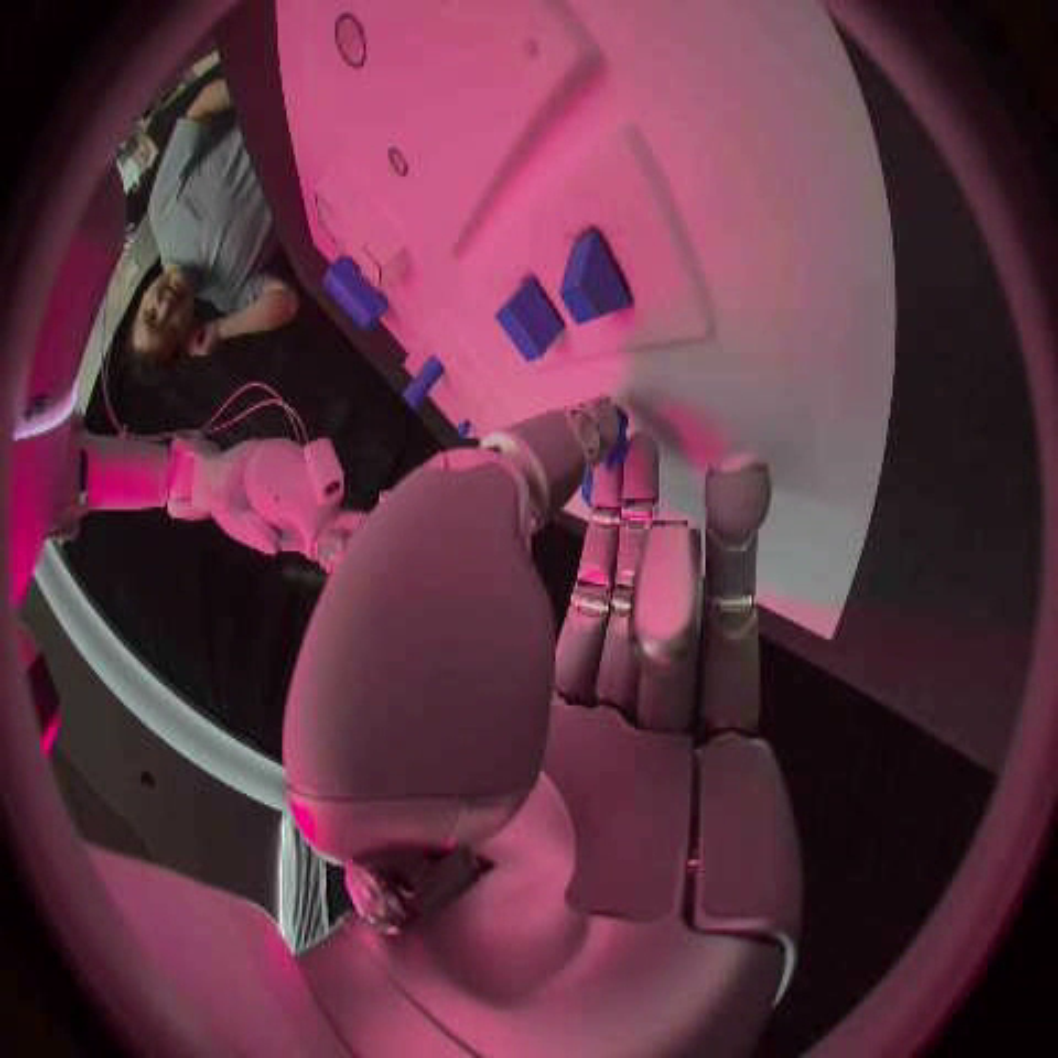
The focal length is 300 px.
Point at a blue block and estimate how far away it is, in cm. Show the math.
Location: (530, 320)
Endpoints: (514, 296), (548, 345)
Size in pixels = √((548 − 514)² + (345 − 296)²) = 60 px
Physical size ≈ 2.0 cm
Depth = focal length × physical size ÷ size in pixels = 300 × 2.0 ÷ 60 = 10.0 cm
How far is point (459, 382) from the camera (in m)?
0.26
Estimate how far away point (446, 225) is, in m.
0.11
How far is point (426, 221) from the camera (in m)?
0.12
